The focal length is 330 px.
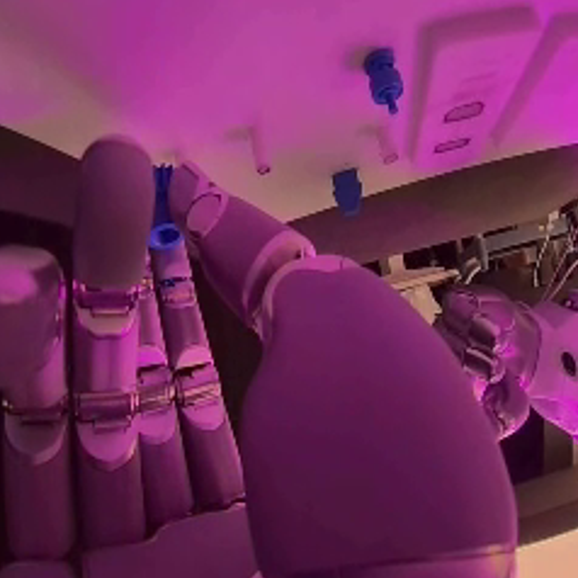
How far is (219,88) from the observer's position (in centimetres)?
12.7

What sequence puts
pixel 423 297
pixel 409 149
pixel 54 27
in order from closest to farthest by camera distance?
pixel 54 27 → pixel 409 149 → pixel 423 297

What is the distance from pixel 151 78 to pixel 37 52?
0.044 metres

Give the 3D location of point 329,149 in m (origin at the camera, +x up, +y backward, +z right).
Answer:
(0.071, -0.202, 0.026)

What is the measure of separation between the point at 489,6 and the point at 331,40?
68 millimetres

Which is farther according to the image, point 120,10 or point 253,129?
point 253,129

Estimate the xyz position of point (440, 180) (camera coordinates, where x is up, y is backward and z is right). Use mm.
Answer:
(84, -296, 147)

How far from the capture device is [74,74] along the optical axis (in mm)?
92

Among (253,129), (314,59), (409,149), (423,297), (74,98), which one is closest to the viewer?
(74,98)

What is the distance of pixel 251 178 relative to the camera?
0.706ft

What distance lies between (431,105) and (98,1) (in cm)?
15.3

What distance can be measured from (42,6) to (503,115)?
0.756 ft

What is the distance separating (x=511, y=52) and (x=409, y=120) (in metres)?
0.070

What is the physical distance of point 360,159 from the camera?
221 millimetres

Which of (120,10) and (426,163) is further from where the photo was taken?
(426,163)

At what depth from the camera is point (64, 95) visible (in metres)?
0.099

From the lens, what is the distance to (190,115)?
13.8cm

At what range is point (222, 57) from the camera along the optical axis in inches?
4.39

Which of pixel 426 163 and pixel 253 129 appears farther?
pixel 426 163

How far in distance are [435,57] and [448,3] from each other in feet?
0.069

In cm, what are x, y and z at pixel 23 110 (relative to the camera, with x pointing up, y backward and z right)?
(5.9, -9.4, -10.1)

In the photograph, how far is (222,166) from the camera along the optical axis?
190 millimetres

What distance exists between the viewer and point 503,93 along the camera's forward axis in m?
0.150
